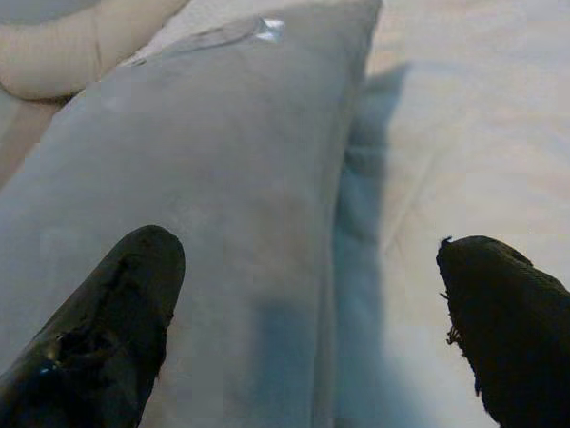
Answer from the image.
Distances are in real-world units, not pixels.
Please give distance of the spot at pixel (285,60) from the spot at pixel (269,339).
Around 0.180 m.

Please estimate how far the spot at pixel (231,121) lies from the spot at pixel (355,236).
Around 0.108 m.

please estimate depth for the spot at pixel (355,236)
Around 0.251 m.

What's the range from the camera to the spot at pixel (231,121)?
Around 0.203 m.

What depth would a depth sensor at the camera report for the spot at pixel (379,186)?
Around 0.266 m.

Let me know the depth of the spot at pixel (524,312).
Around 0.071 m.

